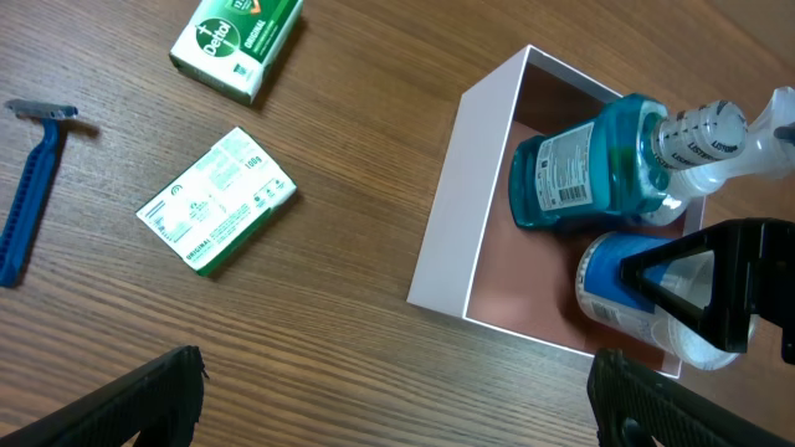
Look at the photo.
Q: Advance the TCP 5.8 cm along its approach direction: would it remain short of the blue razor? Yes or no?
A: yes
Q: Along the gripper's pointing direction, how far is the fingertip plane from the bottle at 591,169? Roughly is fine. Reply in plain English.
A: Depth-wise, along the approach, the bottle at 591,169 lies in front of the fingers by 19 cm.
